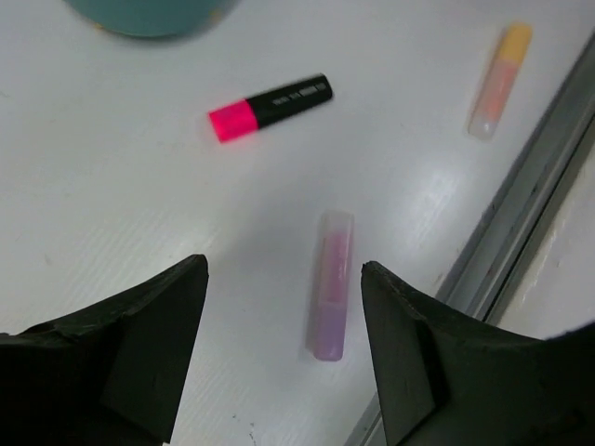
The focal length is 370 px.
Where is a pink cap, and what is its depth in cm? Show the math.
Position in the image: (234, 121)
Edges: (214, 128), (253, 113)
Size in the image = sqrt((253 - 214)^2 + (128 - 113)^2) = 42 px
Real size: about 3.3 cm
Distance from the camera = focal length * real size / size in the image = 370 * 3.3 / 42 = 29.1 cm
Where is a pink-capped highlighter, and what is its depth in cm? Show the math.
Position in the image: (336, 262)
Edges: (326, 361), (338, 211)
Size in the image = sqrt((338 - 326)^2 + (361 - 211)^2) = 150 px
Real size: about 12.1 cm
Distance from the camera = focal length * real size / size in the image = 370 * 12.1 / 150 = 29.8 cm
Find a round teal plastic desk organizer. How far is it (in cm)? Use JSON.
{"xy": [131, 18], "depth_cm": 25.6}
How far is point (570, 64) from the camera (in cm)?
37.1
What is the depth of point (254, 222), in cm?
29.6
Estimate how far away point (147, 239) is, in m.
0.280
